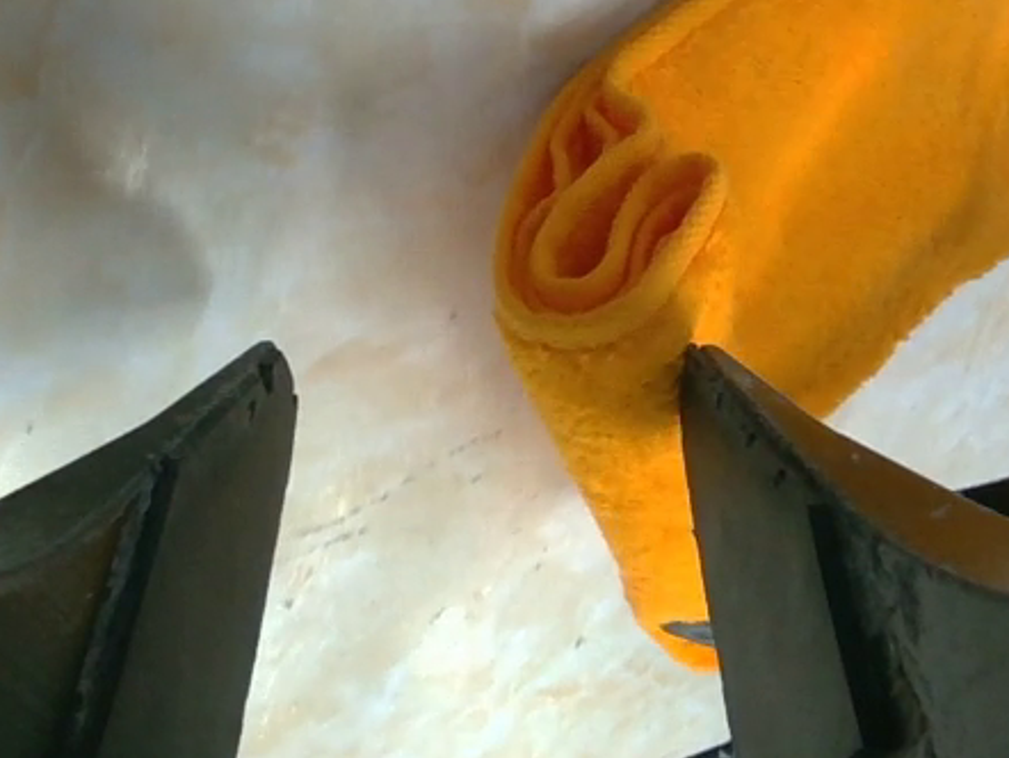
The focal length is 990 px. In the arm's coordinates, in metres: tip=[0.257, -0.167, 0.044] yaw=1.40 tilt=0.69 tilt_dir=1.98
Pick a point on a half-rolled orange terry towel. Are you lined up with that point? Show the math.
Half-rolled orange terry towel: at (834, 133)
Where the gripper would land, going straight down: (368, 268)
Error right in the image ≈ 0.109 m
Error up in the image ≈ 0.005 m
Image right, in the arm's axes = (cos(yaw), sin(yaw)) = (cos(1.40), sin(1.40)) = (0.170, 0.985)
Image up, in the arm's axes = (-sin(yaw), cos(yaw)) = (-0.985, 0.170)
Move = error right × image right + error up × image up = 0.109 × (0.170, 0.985) + 0.005 × (-0.985, 0.170) = (0.014, 0.108) m
New position = tip + move = (0.257, -0.167) + (0.014, 0.108) = (0.271, -0.059) m
Distance to move = √(0.014² + 0.108²) = 0.109 m
Lined up (within 0.02 m)? 0.109 ≥ 0.02, so no
